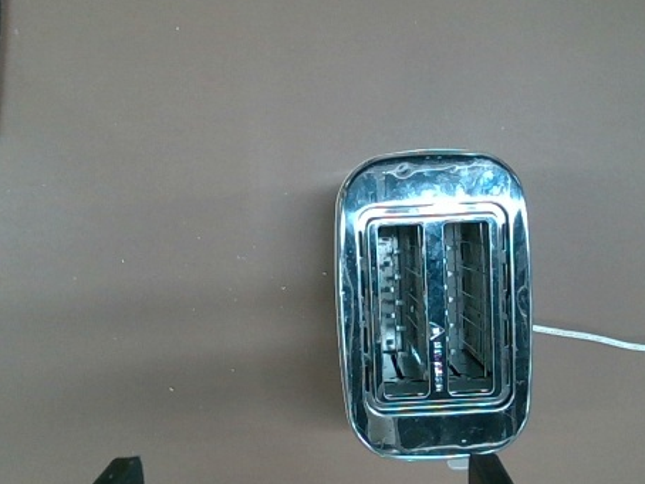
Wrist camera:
Seen from the camera, the spot at column 401, row 362 lies at a depth of 0.519 m.
The spot at column 185, row 473 lies at a distance from the toaster at column 436, row 300 of about 0.387 m.
Measured in 3D, the distance from the spot at column 502, row 121 to the spot at column 178, row 236 is 0.380 m.
The estimated distance from the spot at column 401, row 362 to the spot at column 394, row 134 is 0.250 m.
